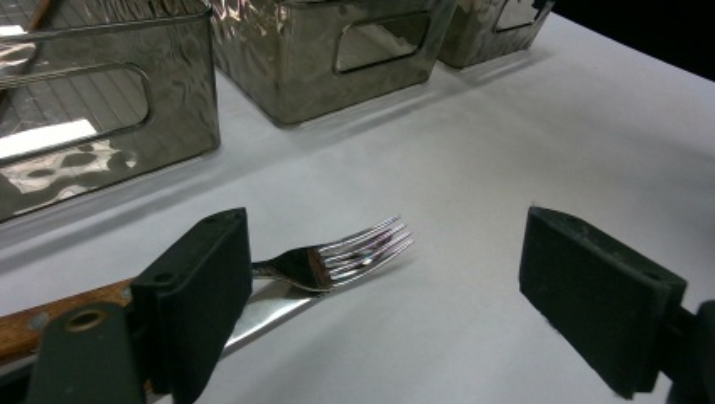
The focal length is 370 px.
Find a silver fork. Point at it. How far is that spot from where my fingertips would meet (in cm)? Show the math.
Where the fingertips would meet: at (388, 226), depth ≈ 11.4 cm
Silver fork: at (354, 253), depth ≈ 17.6 cm
Ahead = object depth − fingertip depth = 17.6 − 11.4 = 6.2 cm
Right of the fingertips ≈ -1.1 cm
Down from the fingertips ≈ 1.7 cm
Total distance = √(ahead² + right² + down²) = √(6.2² + (-1.1)² + 1.7²) = 6.5 cm
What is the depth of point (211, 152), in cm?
20.7
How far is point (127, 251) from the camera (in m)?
0.156
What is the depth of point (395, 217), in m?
0.198
